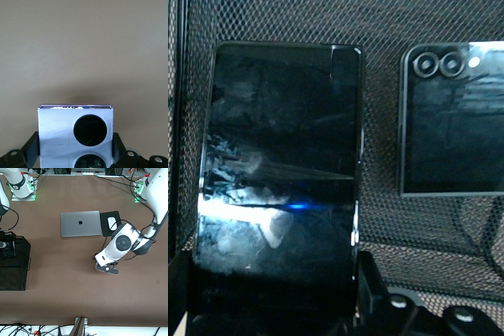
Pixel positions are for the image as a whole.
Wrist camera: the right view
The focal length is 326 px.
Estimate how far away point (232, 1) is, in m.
0.192
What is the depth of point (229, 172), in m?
0.140
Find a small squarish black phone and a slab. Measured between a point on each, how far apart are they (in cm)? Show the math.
Small squarish black phone: pixel (469, 119), depth: about 17.0 cm
Slab: pixel (277, 195), depth: about 13.8 cm
Offset in the image plane: about 10.4 cm
Depth offset = 17.0 - 13.8 = 3.2 cm
Total distance = sqrt(offset in the image plane^2 + depth offset^2) = sqrt(10.4^2 + 3.2^2) = 10.9 cm
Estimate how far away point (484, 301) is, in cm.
21.3
